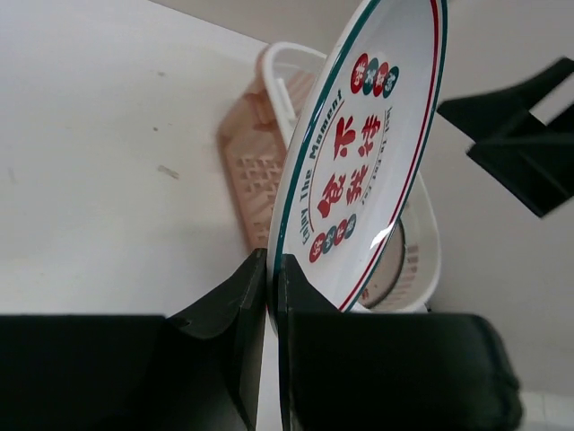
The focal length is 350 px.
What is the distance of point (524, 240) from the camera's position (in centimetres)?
72.7

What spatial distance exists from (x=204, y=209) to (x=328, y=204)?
1.123 feet

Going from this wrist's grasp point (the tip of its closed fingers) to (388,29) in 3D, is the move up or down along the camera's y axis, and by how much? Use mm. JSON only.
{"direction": "up", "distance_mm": 104}

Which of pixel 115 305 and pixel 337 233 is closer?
pixel 337 233

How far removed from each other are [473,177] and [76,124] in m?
0.766

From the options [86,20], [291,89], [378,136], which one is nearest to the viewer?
[378,136]

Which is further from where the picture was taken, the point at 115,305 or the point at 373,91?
the point at 115,305

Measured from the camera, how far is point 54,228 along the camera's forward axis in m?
0.367

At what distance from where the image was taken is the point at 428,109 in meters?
0.239

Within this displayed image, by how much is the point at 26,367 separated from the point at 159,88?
559 mm

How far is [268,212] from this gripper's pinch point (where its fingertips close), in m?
0.324

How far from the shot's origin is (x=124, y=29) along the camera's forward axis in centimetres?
51.6

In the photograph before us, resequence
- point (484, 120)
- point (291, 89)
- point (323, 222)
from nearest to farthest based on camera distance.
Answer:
point (323, 222), point (484, 120), point (291, 89)

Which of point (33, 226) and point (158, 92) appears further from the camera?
point (158, 92)

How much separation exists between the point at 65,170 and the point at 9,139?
0.191 ft

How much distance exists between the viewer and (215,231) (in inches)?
19.77

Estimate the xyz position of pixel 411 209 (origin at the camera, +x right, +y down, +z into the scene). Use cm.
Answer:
(22.4, -1.6, 63.4)

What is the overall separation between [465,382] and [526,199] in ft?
0.983

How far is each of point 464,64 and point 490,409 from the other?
915 millimetres

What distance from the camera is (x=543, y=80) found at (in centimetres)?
32.1

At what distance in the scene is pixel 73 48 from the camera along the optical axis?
0.451 metres

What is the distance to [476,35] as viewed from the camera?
756 mm

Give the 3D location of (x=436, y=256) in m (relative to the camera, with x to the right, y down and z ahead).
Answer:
(0.243, 0.061, 0.571)

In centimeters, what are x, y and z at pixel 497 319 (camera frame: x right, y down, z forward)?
(46.7, 22.3, 77.5)

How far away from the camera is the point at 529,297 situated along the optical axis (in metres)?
0.729

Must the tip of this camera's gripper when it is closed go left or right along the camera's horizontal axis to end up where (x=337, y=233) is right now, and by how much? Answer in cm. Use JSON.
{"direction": "right", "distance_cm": 3.7}

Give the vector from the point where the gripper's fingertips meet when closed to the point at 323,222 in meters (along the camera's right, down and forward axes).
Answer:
(0.026, -0.015, 0.041)
